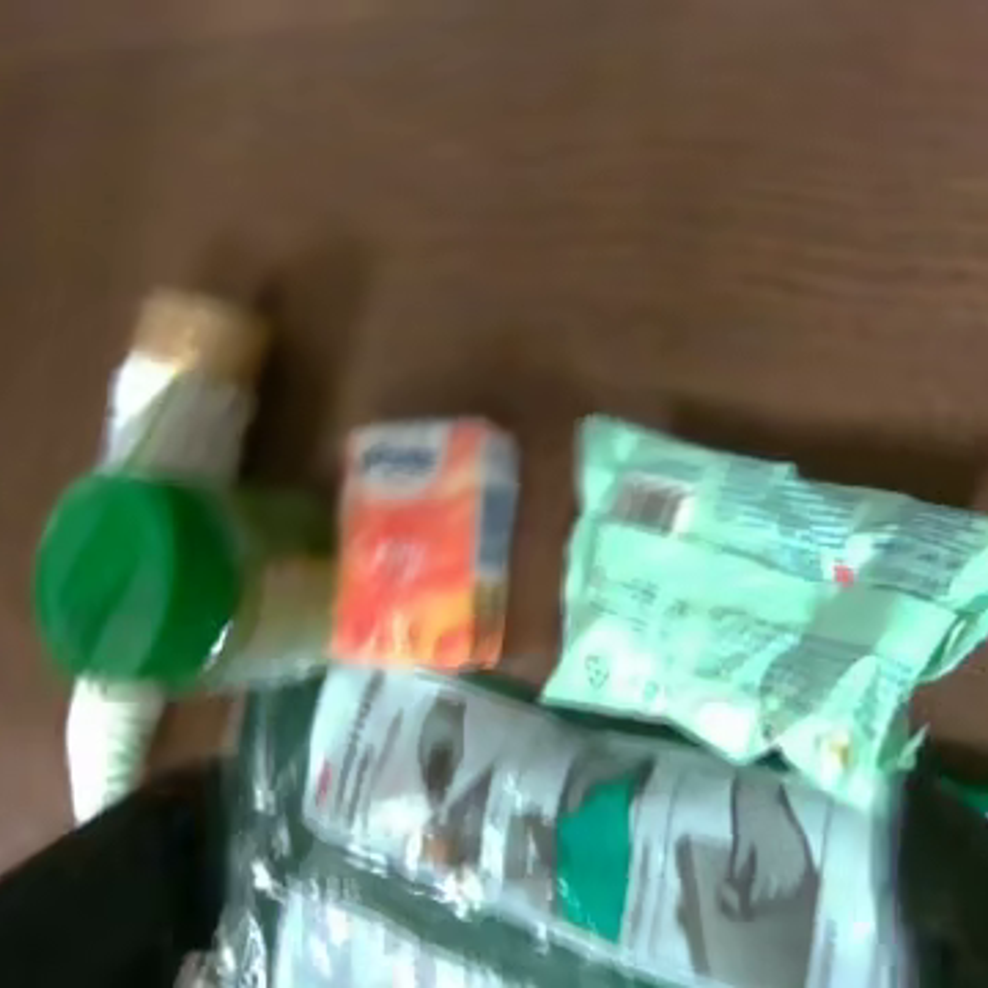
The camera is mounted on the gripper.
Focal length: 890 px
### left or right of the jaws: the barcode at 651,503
right

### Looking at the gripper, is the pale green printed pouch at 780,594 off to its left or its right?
right

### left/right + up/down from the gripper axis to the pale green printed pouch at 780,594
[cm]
5.8 centimeters right and 4.1 centimeters down

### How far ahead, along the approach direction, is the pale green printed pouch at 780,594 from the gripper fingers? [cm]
11.5 centimeters

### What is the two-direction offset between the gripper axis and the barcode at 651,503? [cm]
2.9 centimeters right and 3.0 centimeters down

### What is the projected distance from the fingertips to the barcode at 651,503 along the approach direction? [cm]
14.3 centimeters

